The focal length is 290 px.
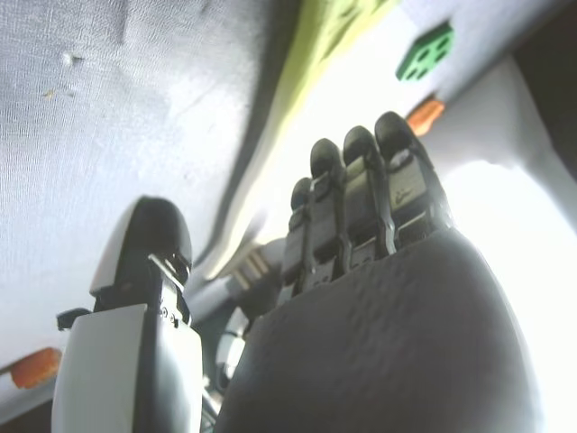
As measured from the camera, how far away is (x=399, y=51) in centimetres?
21.3

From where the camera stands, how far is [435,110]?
1.099ft

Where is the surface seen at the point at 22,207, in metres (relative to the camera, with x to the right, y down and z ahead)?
(-0.138, -0.008, 0.140)

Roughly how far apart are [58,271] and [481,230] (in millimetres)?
523

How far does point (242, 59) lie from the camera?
140mm

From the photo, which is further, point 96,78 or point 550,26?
point 550,26

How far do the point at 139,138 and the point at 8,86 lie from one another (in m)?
0.055

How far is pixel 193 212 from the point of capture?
0.250 m

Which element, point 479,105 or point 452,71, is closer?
point 452,71

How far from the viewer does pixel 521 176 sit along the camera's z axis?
402 millimetres

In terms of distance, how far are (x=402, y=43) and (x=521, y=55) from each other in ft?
0.929

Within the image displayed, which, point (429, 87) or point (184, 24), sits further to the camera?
point (429, 87)

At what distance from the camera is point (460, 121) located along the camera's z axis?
0.408 metres

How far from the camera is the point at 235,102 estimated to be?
0.162 m

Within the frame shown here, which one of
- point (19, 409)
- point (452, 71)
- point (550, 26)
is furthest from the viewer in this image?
point (19, 409)

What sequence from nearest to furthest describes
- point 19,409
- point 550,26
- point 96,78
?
point 96,78 < point 550,26 < point 19,409

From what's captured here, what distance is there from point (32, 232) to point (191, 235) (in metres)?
0.138

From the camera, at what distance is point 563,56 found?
363mm

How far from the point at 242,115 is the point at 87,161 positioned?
8.4 centimetres

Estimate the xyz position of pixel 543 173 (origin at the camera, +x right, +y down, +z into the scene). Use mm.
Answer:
(327, -71, 397)

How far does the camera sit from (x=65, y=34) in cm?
9.0

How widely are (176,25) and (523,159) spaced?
0.449 m

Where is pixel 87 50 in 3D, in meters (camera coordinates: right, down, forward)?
(-0.075, -0.060, 0.098)
